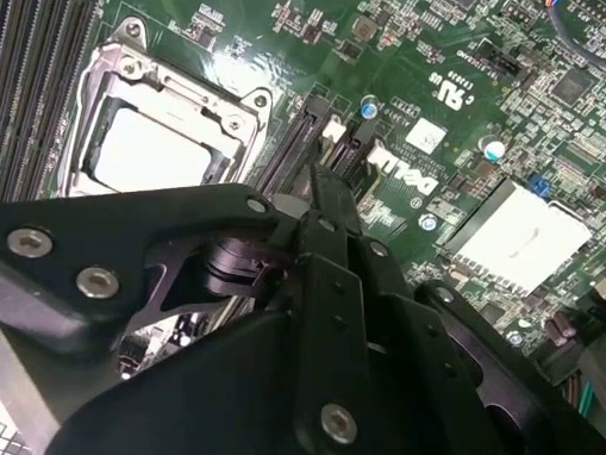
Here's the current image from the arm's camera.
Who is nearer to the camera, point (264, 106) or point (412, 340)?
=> point (412, 340)
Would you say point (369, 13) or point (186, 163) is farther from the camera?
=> point (186, 163)
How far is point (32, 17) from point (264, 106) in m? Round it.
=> 0.10
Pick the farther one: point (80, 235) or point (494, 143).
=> point (494, 143)
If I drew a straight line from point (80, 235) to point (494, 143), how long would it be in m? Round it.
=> 0.16
